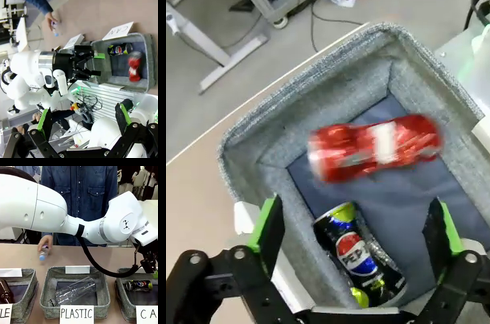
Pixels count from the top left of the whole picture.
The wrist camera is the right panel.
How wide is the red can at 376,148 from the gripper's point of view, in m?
Roughly 0.046 meters.
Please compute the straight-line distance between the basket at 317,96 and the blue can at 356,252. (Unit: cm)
About 16.5 centimeters, straight-line.
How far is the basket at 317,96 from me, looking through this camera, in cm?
30.8 centimeters, roughly.
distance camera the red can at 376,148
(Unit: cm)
Somewhere near 27.4 centimeters.
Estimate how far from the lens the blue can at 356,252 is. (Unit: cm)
Around 26.5 centimeters.
